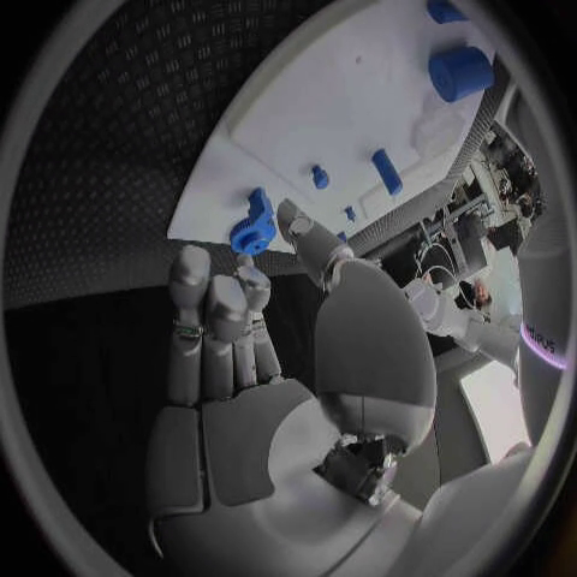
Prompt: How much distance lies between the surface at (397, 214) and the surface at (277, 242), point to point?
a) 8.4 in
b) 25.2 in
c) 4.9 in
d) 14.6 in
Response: d)

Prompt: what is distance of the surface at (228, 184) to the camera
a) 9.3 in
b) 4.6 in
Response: b)

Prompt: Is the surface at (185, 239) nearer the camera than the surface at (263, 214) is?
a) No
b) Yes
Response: a)

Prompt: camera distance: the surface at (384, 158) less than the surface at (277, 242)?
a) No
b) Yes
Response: b)

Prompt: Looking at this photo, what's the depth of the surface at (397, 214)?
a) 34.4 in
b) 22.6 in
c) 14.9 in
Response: c)

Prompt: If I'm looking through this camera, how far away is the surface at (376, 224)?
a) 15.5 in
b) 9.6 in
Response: a)

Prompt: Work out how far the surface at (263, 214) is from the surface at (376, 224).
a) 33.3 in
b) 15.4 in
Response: b)

